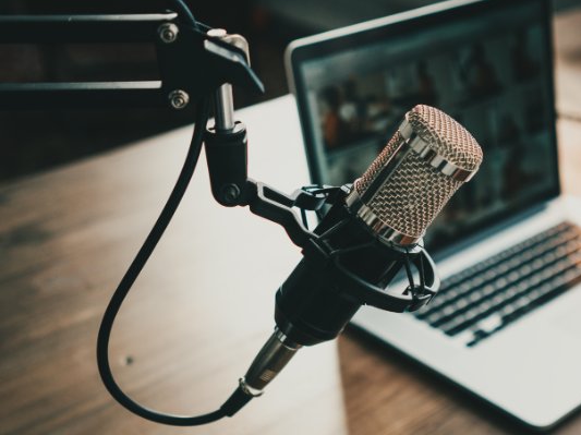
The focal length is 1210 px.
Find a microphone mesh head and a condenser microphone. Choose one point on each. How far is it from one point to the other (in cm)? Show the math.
Microphone mesh head: at (419, 172), depth ≈ 64.3 cm
Condenser microphone: at (371, 240), depth ≈ 65.9 cm
Offset across the image ≈ 4.5 cm
Depth offset = 65.9 − 64.3 = 1.6 cm
Straight-line distance = √(offset across the image² + depth offset²) = √(4.5² + 1.6²) = 4.8 cm
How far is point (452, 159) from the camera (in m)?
0.640
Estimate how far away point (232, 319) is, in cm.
96.2
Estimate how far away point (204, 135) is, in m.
0.640
